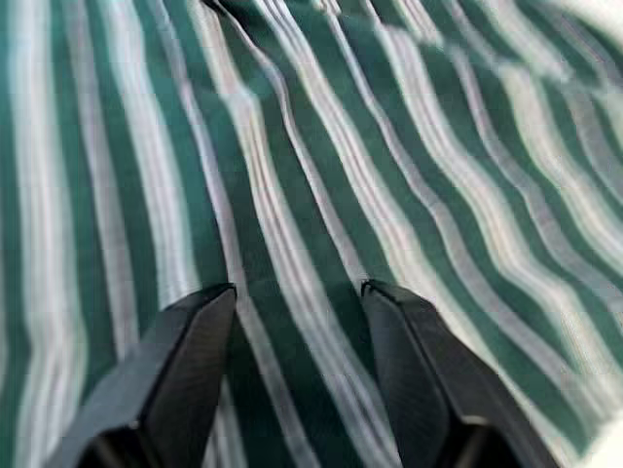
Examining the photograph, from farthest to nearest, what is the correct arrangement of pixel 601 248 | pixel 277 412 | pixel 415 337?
pixel 601 248
pixel 277 412
pixel 415 337

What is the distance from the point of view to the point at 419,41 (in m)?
0.147

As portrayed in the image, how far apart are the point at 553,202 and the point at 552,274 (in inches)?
1.38

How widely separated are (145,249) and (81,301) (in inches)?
0.93

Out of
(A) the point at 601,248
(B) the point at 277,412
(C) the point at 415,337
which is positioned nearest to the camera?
(C) the point at 415,337

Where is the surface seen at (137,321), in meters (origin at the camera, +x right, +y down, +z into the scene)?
(-0.050, 0.020, 0.087)

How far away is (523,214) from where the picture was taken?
0.125 metres

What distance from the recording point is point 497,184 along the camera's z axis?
0.432ft

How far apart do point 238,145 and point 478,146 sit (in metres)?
0.109

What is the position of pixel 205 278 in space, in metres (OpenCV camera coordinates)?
(-0.034, 0.008, 0.096)

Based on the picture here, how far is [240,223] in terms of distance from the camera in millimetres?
107

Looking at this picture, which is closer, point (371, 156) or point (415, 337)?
point (415, 337)

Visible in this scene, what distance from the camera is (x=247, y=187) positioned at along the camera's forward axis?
110 mm

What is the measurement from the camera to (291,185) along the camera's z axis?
0.379 ft

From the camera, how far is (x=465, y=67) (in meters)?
0.144

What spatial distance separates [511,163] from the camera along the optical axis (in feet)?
0.451

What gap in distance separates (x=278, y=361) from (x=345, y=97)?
117 mm

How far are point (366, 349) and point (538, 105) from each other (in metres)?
0.149

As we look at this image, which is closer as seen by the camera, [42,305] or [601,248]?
[42,305]

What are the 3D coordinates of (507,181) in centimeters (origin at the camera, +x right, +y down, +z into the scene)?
(8.9, -3.2, 13.4)

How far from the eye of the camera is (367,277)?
0.103 m

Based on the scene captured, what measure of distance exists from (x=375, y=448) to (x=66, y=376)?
91 millimetres

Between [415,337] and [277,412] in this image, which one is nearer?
[415,337]
